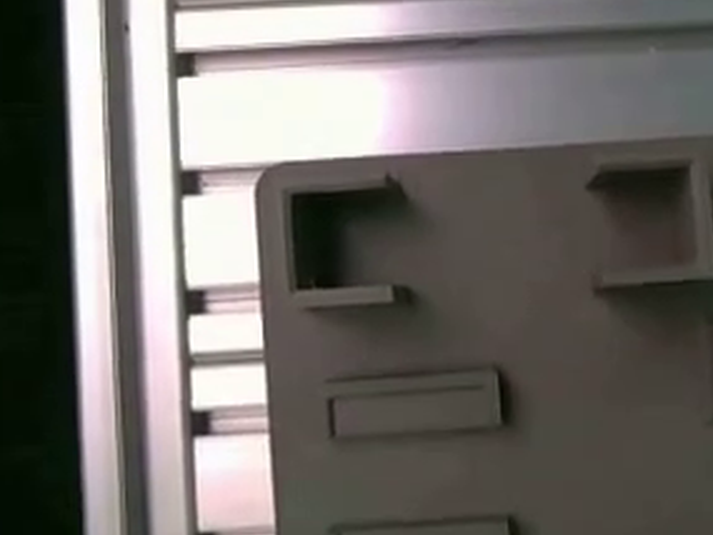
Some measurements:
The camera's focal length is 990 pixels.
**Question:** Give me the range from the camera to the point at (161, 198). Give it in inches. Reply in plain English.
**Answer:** 13.5 inches, roughly.

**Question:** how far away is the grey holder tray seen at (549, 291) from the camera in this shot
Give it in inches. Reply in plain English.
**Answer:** The grey holder tray seen at (549, 291) sits about 12.4 inches away.

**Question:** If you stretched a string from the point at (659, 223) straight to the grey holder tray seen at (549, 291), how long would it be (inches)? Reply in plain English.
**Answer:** Somewhere around 1.6 inches.

